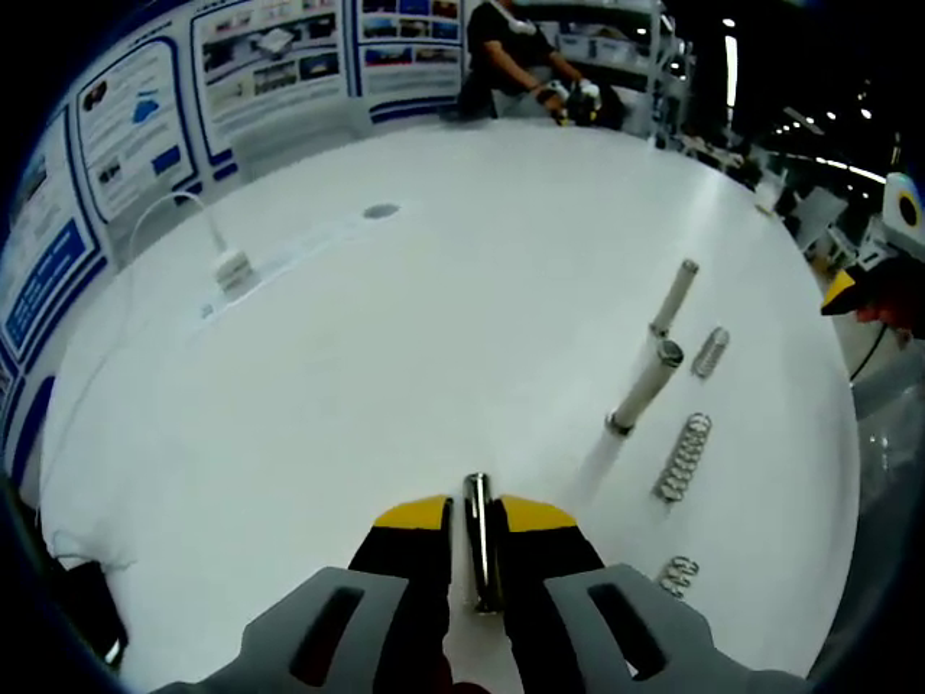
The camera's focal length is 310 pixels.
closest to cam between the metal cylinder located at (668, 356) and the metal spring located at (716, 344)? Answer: The metal cylinder.
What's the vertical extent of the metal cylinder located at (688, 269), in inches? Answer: 2.3 inches.
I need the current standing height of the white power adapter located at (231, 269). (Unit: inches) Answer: 1.6 inches.
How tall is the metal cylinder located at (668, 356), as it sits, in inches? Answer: 2.3 inches.
